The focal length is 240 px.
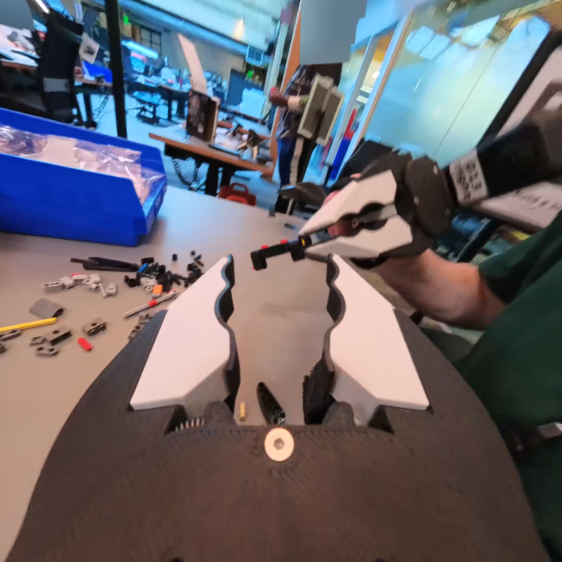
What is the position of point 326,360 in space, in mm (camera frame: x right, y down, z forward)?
(14, 24, 72)

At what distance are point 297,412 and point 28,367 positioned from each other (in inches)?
8.86

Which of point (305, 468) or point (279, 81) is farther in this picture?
point (279, 81)

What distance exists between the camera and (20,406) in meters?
0.166

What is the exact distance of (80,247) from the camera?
1.037 feet

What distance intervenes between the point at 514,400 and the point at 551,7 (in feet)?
13.072

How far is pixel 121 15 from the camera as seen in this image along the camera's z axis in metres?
4.282

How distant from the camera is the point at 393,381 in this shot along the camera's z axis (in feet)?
0.215

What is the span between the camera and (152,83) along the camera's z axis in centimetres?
452.9

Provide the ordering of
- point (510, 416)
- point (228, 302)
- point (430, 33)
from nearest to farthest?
point (228, 302) < point (510, 416) < point (430, 33)

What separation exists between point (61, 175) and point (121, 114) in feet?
4.104

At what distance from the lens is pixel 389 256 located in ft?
0.663

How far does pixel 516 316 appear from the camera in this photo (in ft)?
0.771

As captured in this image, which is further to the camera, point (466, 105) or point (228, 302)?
point (466, 105)

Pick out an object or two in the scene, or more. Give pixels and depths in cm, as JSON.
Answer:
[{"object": "small black lego assembly", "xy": [275, 250], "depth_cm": 17.1}, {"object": "grey table", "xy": [212, 218], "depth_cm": 50.2}, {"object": "blue bin", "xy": [75, 194], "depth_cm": 28.3}]

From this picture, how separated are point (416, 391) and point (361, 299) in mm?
40

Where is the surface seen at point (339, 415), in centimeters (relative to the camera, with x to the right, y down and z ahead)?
(1.4, 3.3, 5.7)

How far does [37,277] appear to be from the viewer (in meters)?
0.258
